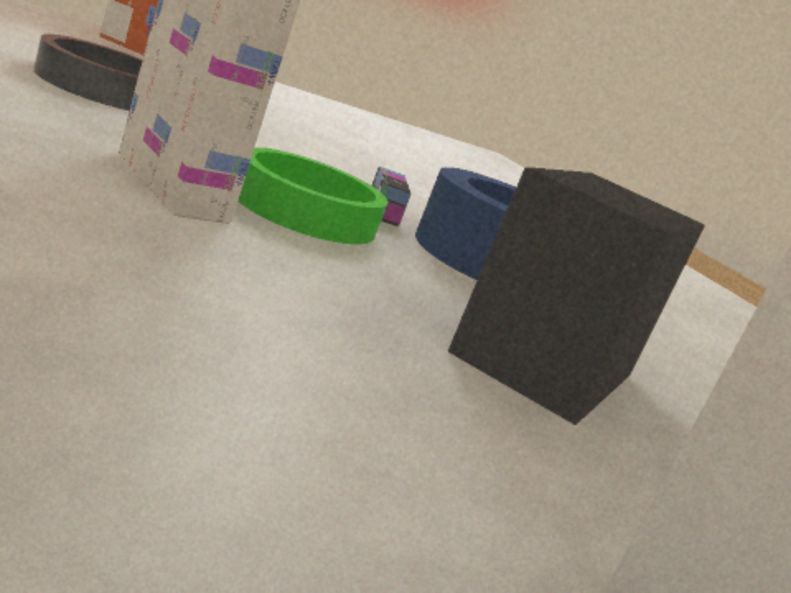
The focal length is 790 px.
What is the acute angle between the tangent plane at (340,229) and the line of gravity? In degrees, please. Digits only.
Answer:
0
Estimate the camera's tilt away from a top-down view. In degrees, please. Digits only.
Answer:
71
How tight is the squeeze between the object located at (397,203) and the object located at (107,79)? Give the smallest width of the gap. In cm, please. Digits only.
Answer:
16.1
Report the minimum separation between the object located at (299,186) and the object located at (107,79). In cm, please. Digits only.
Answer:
12.2
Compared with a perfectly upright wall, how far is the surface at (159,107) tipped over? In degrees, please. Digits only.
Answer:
0
